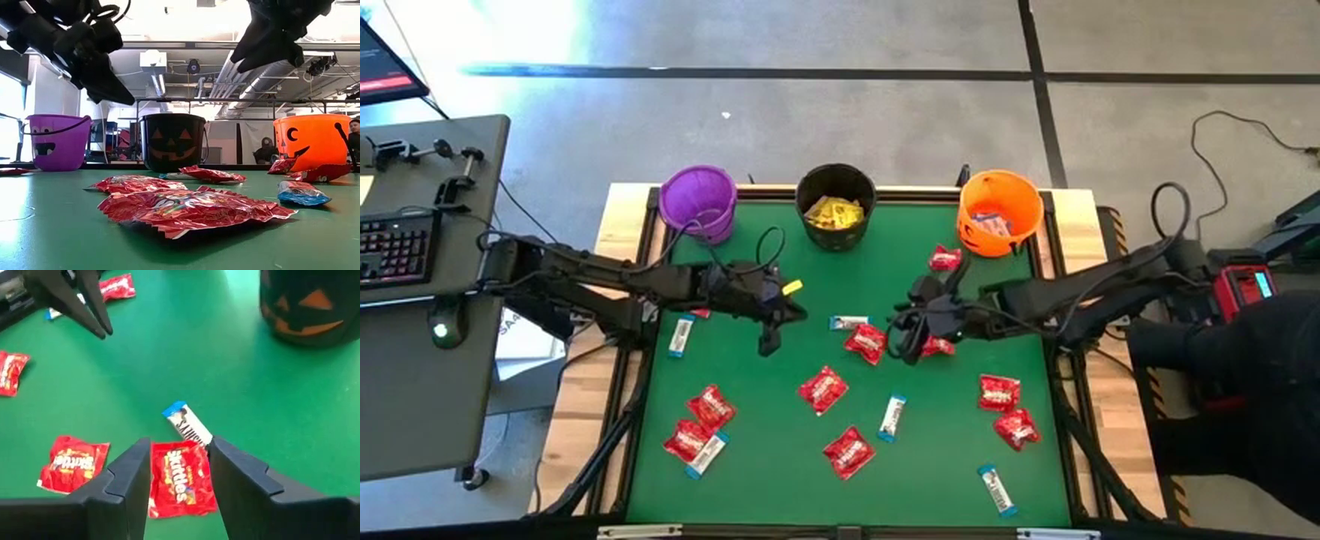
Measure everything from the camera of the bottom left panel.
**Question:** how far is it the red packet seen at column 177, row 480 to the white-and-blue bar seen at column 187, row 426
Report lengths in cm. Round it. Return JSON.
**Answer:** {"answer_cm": 7}

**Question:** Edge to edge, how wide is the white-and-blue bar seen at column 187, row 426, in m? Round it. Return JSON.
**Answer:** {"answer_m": 0.03}

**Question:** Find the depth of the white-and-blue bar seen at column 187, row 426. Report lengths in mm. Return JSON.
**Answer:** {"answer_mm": 297}

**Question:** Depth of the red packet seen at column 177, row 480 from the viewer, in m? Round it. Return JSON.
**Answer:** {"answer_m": 0.26}

